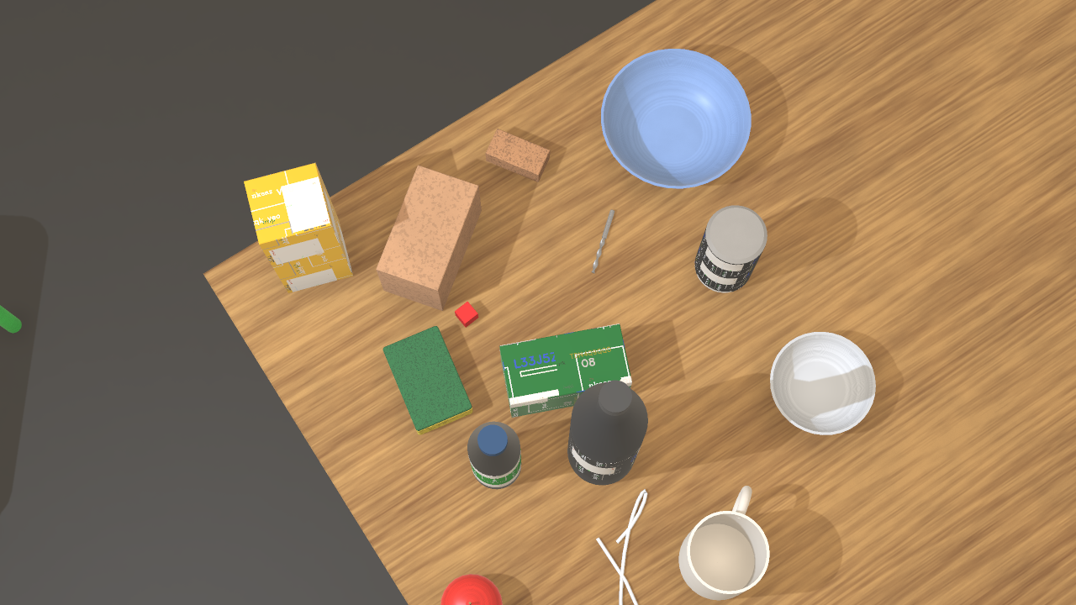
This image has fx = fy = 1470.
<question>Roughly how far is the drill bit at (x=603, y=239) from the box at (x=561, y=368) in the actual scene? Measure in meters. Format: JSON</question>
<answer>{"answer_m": 0.19}</answer>
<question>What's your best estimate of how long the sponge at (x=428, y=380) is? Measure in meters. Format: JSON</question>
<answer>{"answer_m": 0.11}</answer>
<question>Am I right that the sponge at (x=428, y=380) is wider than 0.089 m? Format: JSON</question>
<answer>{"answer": false}</answer>
